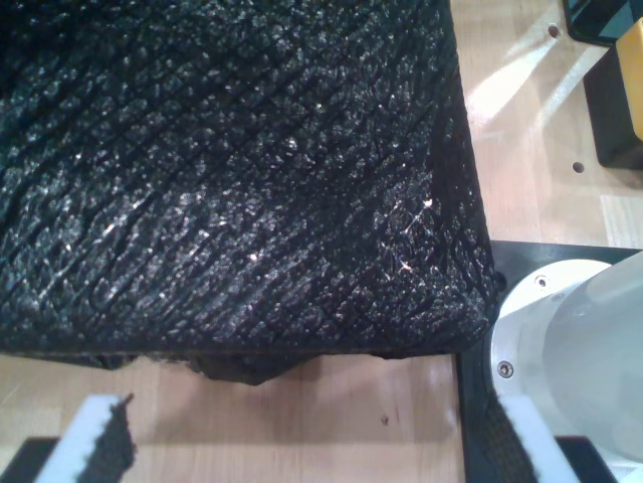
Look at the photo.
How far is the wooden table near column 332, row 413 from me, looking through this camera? About 30.5 cm from the camera.
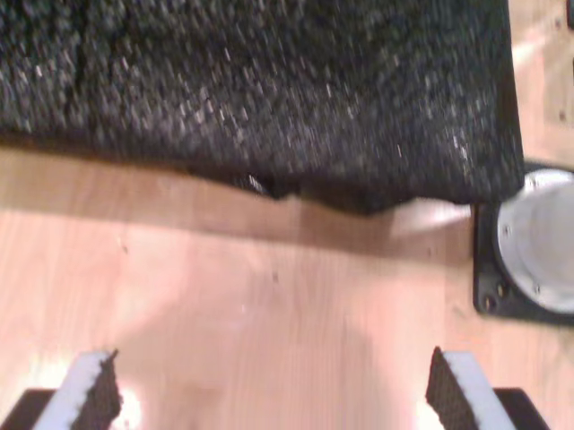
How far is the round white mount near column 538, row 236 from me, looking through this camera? About 43.6 cm from the camera.
